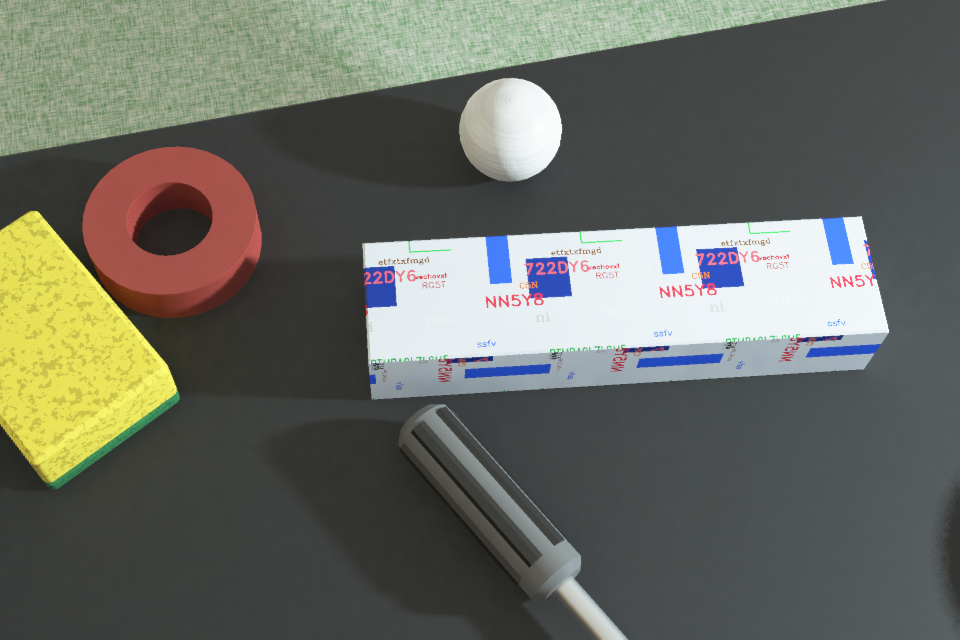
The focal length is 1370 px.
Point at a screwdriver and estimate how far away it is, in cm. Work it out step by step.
Location: (499, 514)
Opposite edges: (489, 554), (540, 509)
Span in the image = √((540 - 489)² + (554 - 509)²) = 68 px
Physical span ≈ 2.3 cm
Distance from the camera = focal length · physical span / span in the image = 1370 · 2.3 / 68 = 46.3 cm
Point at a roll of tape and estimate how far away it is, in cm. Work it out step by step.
Location: (153, 195)
Opposite edges: (88, 251), (256, 213)
Span in the image = √((256 - 88)² + (251 - 213)²) = 172 px
Physical span ≈ 6.3 cm
Distance from the camera = focal length · physical span / span in the image = 1370 · 6.3 / 172 = 50.2 cm
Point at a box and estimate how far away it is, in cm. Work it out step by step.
Location: (620, 307)
Opposite edges: (366, 321), (879, 293)
Span in the image = √((879 - 366)² + (321 - 293)²) = 514 px
Physical span ≈ 18.4 cm
Distance from the camera = focal length · physical span / span in the image = 1370 · 18.4 / 514 = 49.0 cm
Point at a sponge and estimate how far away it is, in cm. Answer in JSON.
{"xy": [68, 358], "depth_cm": 47.4}
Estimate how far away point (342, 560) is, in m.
0.474
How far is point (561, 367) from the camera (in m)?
0.489
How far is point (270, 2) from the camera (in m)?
1.743
